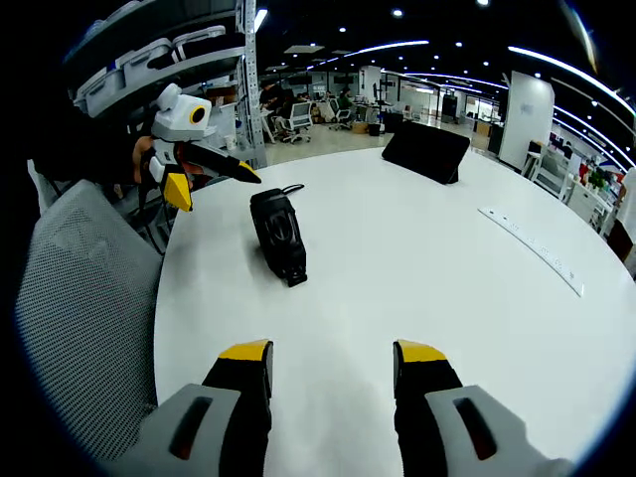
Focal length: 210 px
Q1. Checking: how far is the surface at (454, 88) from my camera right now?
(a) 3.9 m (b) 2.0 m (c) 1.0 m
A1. a

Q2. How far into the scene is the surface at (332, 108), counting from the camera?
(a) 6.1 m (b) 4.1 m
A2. b

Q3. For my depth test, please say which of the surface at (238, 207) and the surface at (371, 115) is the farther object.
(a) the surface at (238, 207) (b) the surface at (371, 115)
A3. b

